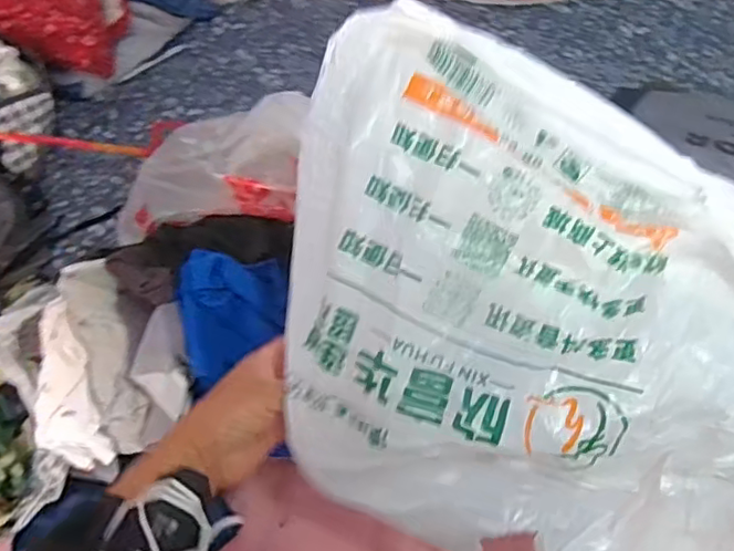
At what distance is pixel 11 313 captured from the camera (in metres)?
0.688

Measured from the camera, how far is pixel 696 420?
33.9 cm

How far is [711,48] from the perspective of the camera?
3.840 ft

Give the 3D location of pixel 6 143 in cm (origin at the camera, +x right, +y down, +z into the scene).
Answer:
(-51.7, -19.7, 101.9)

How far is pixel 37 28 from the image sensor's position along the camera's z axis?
1.150 m

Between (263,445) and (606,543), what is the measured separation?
0.780ft

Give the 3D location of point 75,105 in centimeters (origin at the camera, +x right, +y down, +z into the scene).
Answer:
(-51.2, -30.9, 123.1)

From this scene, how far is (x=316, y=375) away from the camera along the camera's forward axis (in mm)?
412

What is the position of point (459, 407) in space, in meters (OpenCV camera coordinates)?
(0.053, 0.073, 0.362)

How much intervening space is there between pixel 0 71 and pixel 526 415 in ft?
3.381

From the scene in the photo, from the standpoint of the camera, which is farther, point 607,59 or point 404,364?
point 607,59

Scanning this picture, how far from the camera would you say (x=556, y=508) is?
14.86 inches

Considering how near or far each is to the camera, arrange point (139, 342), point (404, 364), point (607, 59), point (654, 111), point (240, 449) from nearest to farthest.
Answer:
1. point (404, 364)
2. point (240, 449)
3. point (139, 342)
4. point (654, 111)
5. point (607, 59)

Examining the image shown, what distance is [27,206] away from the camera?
101.3cm

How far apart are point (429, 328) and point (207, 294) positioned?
0.360 m

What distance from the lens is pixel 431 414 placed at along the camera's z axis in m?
0.367

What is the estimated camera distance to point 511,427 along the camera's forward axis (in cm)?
34.9

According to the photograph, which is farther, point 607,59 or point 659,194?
point 607,59

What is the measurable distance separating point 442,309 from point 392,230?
56 millimetres

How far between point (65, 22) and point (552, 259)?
1090mm

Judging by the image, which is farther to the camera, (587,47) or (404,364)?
(587,47)

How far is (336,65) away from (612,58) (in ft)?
3.130

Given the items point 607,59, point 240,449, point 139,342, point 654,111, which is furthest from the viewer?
point 607,59
